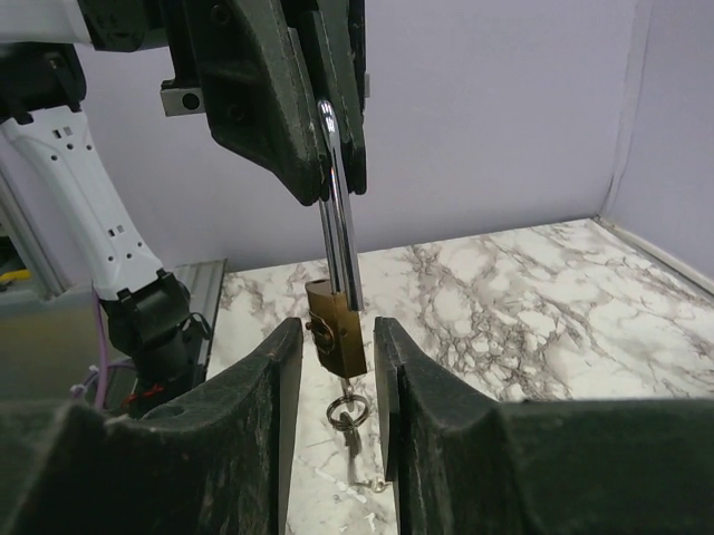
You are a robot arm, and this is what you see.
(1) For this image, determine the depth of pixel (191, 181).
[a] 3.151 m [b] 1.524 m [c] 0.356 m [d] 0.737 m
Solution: [d] 0.737 m
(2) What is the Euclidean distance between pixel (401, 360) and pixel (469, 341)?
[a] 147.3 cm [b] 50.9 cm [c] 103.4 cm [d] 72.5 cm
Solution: [b] 50.9 cm
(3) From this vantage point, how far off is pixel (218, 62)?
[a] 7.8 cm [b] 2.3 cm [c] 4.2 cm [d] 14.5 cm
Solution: [d] 14.5 cm
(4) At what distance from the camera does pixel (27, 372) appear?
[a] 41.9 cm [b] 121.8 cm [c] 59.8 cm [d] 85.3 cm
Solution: [c] 59.8 cm
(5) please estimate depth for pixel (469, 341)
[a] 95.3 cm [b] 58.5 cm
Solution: [b] 58.5 cm
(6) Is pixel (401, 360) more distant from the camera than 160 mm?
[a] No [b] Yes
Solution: [a] No
